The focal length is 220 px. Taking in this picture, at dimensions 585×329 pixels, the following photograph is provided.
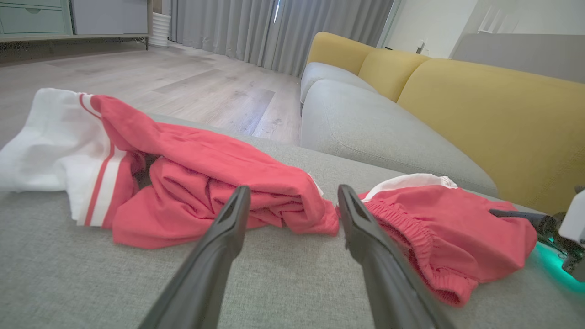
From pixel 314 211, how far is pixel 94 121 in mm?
210

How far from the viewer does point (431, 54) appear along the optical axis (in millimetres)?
1800

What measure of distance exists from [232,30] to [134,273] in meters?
3.769

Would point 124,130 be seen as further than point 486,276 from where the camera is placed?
No

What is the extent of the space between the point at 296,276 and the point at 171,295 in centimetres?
12.9

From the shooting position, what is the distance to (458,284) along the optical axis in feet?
0.550

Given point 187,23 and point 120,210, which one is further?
point 187,23

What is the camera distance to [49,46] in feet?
4.975

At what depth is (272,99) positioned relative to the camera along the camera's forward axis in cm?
199.2

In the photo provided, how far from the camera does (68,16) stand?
1.407 m

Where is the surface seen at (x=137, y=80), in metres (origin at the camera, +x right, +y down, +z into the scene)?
(-1.089, -0.662, 1.519)

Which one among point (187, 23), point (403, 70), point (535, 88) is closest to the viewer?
point (535, 88)

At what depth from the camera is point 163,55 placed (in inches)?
91.47

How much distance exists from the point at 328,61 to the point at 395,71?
112.4 centimetres

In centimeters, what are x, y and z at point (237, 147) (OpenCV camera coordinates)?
(-5.5, -2.7, 21.9)

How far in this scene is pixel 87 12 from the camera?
1.527 metres

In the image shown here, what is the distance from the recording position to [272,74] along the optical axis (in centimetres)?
305.3
